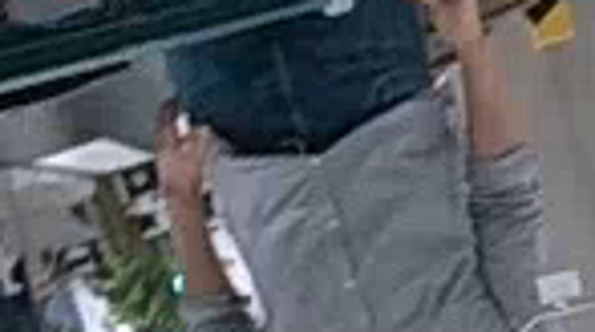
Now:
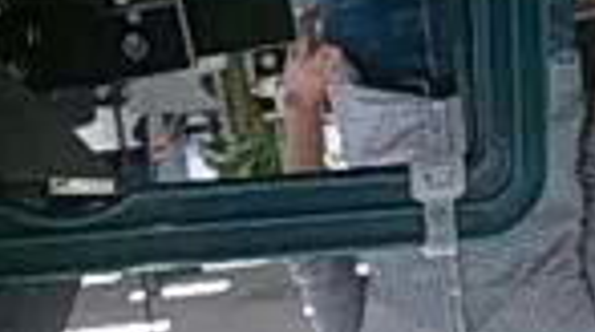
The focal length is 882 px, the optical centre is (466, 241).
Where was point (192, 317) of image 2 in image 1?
out of view
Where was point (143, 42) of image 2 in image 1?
out of view
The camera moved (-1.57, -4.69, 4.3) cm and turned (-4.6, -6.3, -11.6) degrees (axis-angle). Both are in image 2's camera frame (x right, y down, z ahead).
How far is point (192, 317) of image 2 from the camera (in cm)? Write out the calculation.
Match in image 1: out of view, so can't triangulate
Estimated depth ≈ 689.3 cm
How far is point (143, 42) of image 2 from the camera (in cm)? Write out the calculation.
Match in image 1: out of view, so can't triangulate
Estimated depth ≈ 19.3 cm
